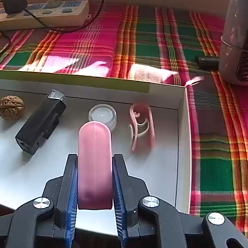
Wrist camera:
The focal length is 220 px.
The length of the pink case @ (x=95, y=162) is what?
47 mm
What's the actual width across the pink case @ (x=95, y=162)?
17 mm
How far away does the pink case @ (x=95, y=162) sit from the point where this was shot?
106 mm
